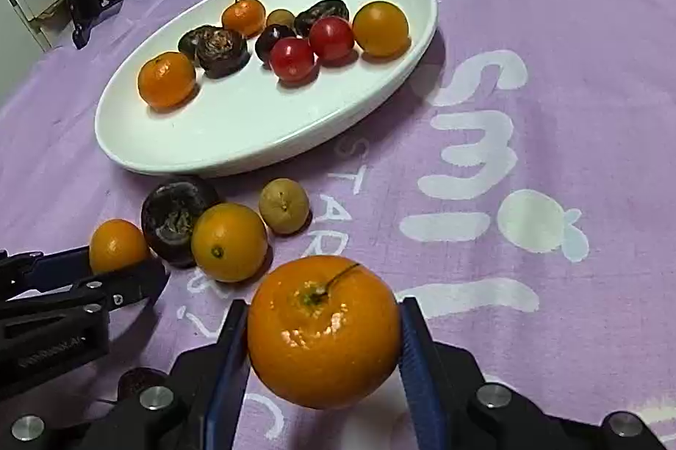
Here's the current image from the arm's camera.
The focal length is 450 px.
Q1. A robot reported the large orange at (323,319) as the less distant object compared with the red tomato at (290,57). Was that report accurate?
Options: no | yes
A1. yes

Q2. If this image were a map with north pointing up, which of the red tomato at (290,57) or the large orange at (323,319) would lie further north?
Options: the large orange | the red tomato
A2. the red tomato

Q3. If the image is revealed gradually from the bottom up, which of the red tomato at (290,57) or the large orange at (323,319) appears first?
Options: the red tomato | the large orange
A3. the large orange

